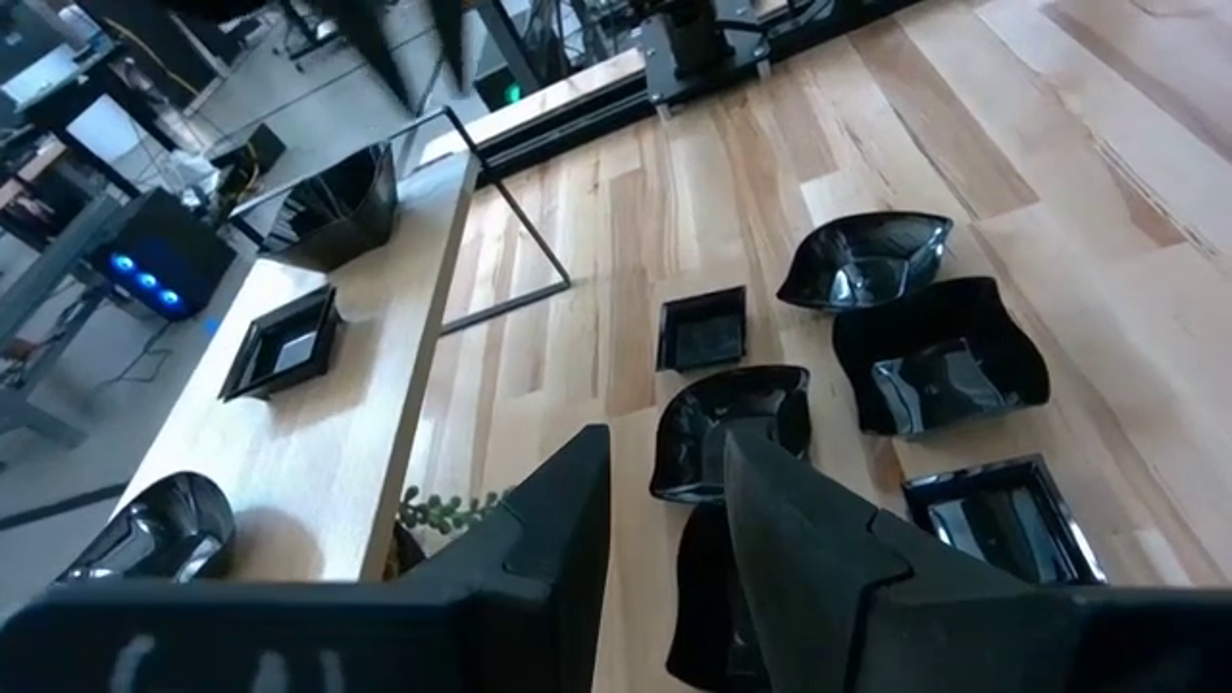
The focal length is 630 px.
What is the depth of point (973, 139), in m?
0.483
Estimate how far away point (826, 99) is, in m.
0.602
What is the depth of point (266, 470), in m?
0.315
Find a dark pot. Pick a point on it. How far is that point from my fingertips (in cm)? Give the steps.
Where the fingertips would meet: at (678, 461), depth ≈ 11.0 cm
Dark pot: at (867, 260), depth ≈ 40.6 cm
Ahead = object depth − fingertip depth = 40.6 − 11.0 = 29.6 cm
Right of the fingertips ≈ 15.1 cm
Down from the fingertips ≈ -7.9 cm
Straight-line distance = √(ahead² + right² + down²) = √(29.6² + 15.1² + (-7.9)²) = 34.2 cm
